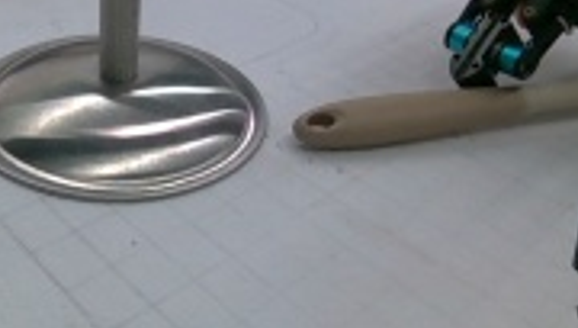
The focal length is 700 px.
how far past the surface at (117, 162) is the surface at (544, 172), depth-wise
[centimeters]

5.4 cm

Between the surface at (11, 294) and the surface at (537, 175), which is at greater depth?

The surface at (537, 175)

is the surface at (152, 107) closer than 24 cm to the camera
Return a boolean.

False

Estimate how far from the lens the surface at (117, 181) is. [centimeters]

28.9 cm

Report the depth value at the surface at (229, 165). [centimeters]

31.3 cm

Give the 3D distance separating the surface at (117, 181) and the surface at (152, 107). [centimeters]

5.5 cm

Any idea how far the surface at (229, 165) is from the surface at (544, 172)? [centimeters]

15.1 cm

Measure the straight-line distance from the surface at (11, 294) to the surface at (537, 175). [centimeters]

24.4 cm

